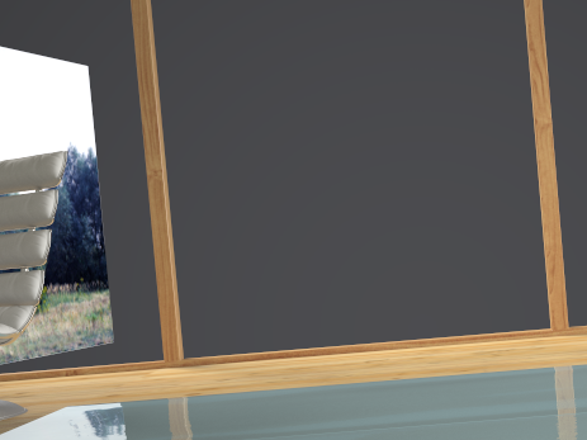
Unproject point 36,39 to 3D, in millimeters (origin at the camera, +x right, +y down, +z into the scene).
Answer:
(-1232, -865, 5671)

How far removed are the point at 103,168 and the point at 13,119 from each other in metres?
0.50

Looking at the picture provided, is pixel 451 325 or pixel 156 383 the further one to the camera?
pixel 451 325

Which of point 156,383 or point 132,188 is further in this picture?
point 132,188

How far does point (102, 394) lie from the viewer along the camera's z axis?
4.59 metres

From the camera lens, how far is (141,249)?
18.3 ft

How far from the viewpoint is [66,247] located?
5.63 metres

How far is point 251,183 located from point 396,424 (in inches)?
101

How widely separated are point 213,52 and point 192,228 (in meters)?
0.85

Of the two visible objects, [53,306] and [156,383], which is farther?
[53,306]

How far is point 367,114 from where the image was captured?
5.43 metres

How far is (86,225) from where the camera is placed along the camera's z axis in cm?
562

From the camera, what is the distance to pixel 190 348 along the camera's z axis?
5.53 m

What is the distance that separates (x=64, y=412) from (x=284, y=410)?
95 centimetres

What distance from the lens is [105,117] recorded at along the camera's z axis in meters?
5.61

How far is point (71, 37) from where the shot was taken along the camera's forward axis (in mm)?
5644

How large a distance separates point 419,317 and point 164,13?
1.91 metres

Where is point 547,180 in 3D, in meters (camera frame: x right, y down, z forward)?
(1.20, -0.19, 5.27)

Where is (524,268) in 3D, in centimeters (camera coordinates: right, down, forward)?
(110, 23, 530)

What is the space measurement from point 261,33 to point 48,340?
1817 millimetres

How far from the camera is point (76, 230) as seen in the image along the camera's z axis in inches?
222
